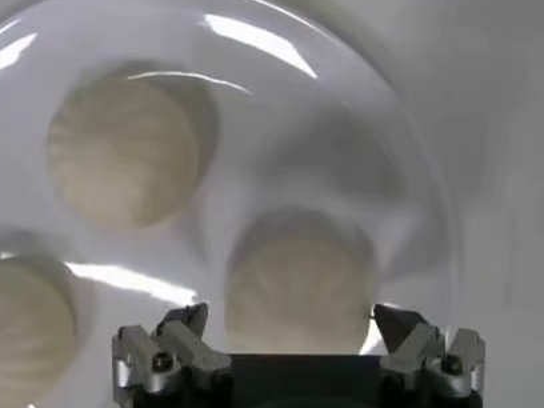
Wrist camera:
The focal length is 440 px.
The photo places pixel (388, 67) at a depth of 25.2 cm.
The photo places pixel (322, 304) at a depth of 25.8 cm.
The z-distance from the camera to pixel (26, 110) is 23.4 cm.
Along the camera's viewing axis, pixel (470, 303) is 25.6 cm out.
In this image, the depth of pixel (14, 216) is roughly 24.3 cm.
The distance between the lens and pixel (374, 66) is 25.2 cm.
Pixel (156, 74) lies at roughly 23.8 cm from the camera.
